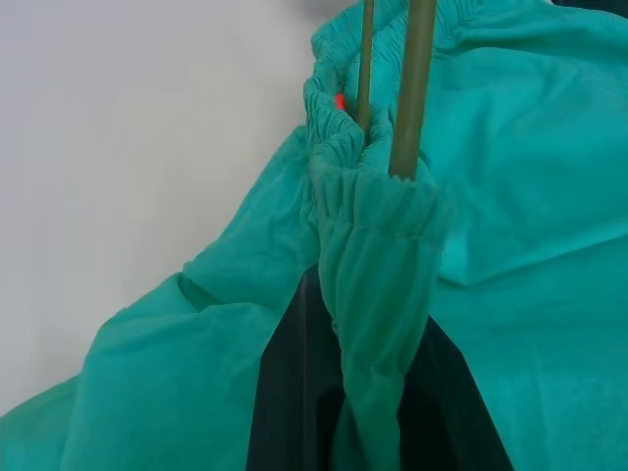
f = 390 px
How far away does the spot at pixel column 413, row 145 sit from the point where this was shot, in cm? Depth: 6.1 cm.
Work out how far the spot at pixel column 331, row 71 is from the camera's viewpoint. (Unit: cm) About 12.8 cm from the camera.
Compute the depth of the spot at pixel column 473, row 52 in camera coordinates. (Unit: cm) Looks like 15.8 cm.
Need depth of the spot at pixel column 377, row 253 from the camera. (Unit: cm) Looks like 5.9 cm.
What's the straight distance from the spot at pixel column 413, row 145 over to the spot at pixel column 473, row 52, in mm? It comes to 126 mm.
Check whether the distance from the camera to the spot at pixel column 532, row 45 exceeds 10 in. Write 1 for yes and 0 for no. 0
